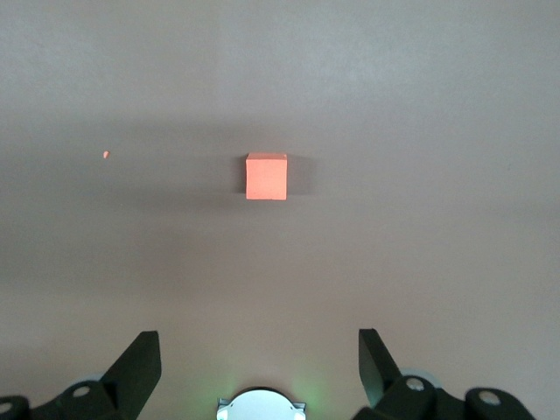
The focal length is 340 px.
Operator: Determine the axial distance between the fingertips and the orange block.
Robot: 32.8 cm
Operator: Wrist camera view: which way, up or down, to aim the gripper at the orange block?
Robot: Up
